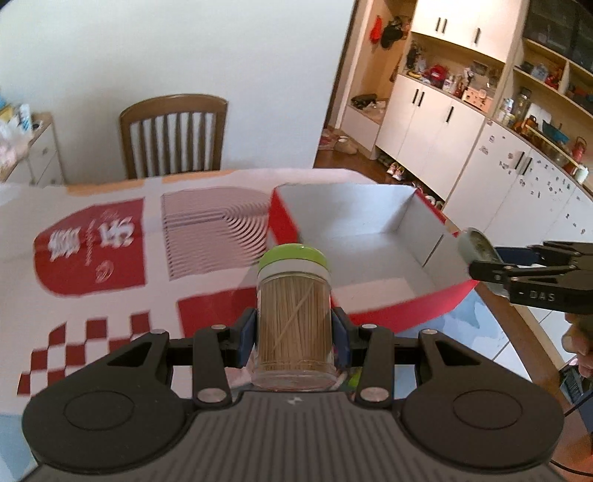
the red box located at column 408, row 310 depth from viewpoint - 29.0 centimeters
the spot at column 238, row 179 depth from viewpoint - 57.8 centimeters
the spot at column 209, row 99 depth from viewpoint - 97.9 centimeters
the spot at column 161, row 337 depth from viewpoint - 8.7 centimeters
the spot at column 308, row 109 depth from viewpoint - 125.9 centimeters
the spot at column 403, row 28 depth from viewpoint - 210.3 centimeters
